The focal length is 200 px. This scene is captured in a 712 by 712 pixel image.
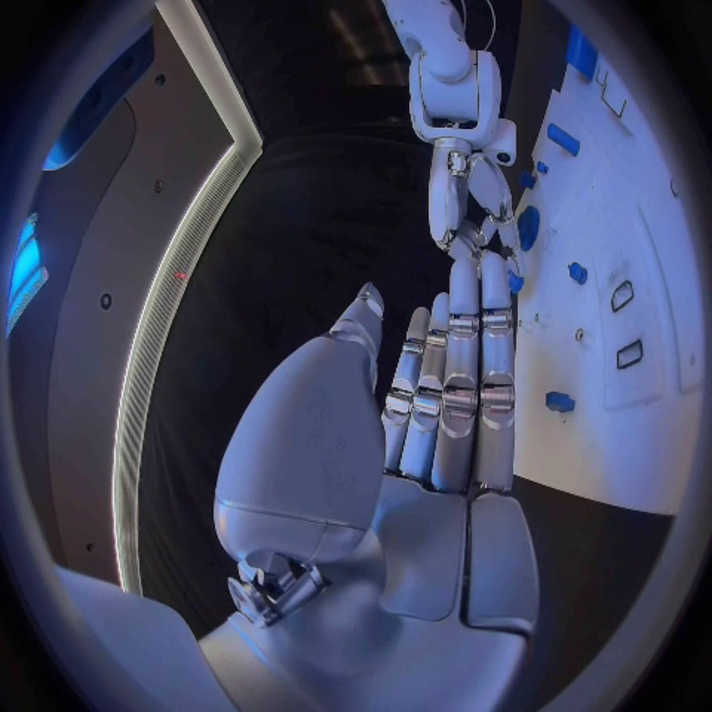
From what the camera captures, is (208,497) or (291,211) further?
(291,211)

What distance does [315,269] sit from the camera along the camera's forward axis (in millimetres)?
695

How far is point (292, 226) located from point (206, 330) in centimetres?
52.6

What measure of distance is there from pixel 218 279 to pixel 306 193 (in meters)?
0.523

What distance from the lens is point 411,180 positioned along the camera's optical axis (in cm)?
71.5

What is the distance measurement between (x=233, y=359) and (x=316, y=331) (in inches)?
13.60

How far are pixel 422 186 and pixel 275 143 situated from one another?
1.044 m

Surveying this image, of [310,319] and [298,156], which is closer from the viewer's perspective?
[310,319]

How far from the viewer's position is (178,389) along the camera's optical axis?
0.706m

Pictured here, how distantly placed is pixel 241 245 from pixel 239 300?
26.2 cm

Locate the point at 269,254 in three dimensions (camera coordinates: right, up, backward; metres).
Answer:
(-0.380, 0.348, -0.755)

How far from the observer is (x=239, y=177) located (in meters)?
1.011

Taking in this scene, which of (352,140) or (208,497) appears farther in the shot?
(352,140)

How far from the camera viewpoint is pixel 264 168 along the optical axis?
93.0 centimetres

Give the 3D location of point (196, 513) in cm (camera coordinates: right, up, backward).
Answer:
(-65.1, -49.7, -55.2)

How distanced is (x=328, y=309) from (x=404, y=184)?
0.537m

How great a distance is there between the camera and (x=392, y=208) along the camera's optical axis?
69.9cm

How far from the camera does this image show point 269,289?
28.08 inches

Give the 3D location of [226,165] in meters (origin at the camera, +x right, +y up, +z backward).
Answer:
(-0.897, 1.035, -0.936)

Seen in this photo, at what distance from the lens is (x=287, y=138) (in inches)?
37.89

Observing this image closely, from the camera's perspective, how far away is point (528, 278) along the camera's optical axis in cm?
23.6
